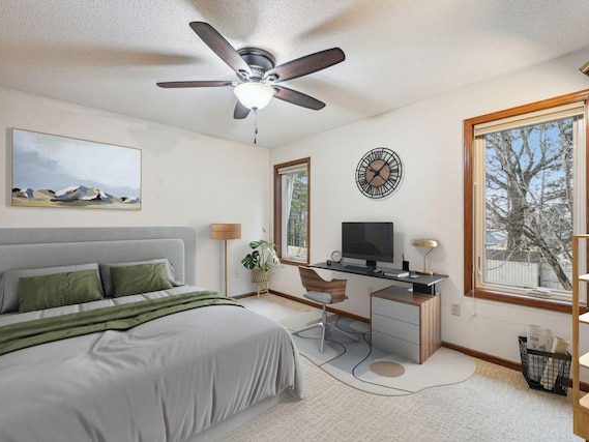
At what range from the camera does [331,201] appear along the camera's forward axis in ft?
13.8

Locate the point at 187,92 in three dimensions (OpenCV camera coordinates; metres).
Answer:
(-1.16, -1.39, 2.96)

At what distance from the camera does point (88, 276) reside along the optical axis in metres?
2.75

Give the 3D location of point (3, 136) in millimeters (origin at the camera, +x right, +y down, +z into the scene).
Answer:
(-3068, -894, 2859)

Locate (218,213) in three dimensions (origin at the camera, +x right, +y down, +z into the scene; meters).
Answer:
(-1.28, -0.12, 4.61)

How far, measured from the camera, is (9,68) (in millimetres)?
2475

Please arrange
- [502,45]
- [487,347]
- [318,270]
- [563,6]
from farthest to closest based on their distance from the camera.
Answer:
1. [318,270]
2. [487,347]
3. [502,45]
4. [563,6]

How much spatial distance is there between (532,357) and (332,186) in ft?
9.41

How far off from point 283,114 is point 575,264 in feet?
10.2

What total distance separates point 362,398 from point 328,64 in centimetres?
250

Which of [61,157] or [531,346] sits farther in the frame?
[61,157]

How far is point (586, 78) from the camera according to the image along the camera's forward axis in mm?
2226

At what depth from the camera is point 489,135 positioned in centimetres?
285

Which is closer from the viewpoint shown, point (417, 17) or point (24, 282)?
point (417, 17)

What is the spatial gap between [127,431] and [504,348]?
10.2ft

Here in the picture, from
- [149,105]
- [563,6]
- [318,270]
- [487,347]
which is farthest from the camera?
[318,270]

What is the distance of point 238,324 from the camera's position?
6.80ft

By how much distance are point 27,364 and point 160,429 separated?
0.79 meters

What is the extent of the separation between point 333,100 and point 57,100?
3200mm

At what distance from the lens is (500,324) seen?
8.70ft

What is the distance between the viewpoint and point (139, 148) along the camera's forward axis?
3761mm

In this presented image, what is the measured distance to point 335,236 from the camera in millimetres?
4147
